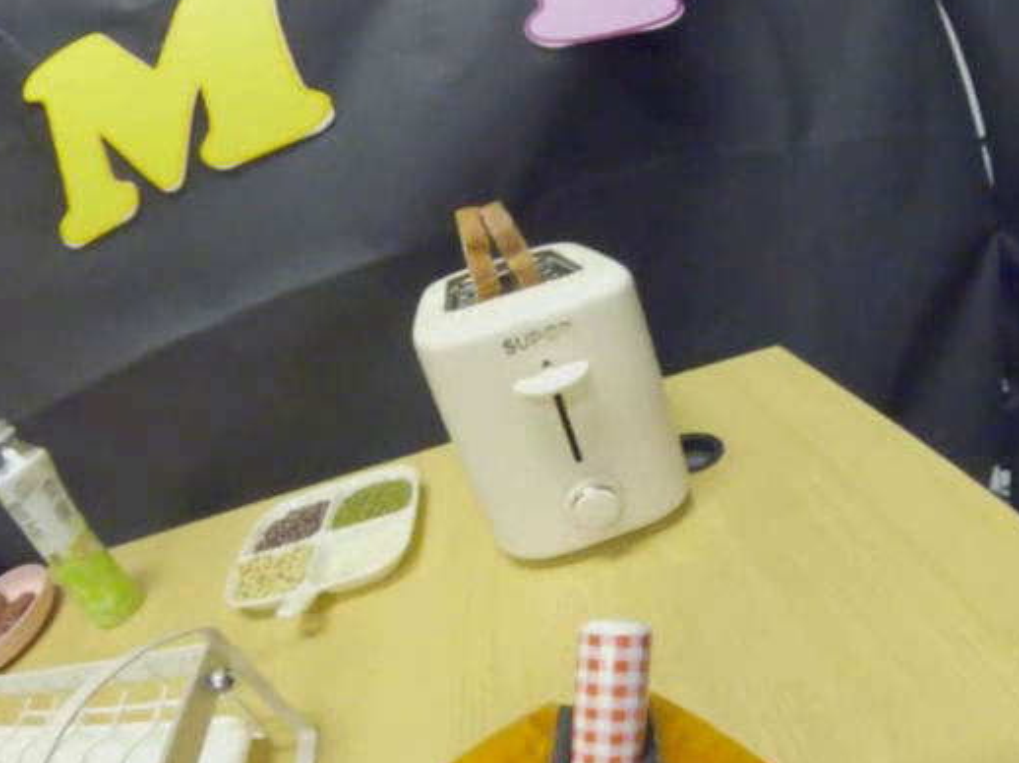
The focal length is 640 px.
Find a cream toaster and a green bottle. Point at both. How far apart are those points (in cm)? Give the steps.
Cream toaster: at (539, 358), depth: about 28.4 cm
Green bottle: at (93, 581), depth: about 38.2 cm
Gap across the image: about 42.6 cm
Depth gap = 38.2 - 28.4 = 9.8 cm
Straight-line distance = sqrt(gap across the image^2 + depth gap^2) = sqrt(42.6^2 + 9.8^2) = 43.7 cm
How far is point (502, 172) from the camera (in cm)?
52.3
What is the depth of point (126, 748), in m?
0.25
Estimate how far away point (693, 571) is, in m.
0.33
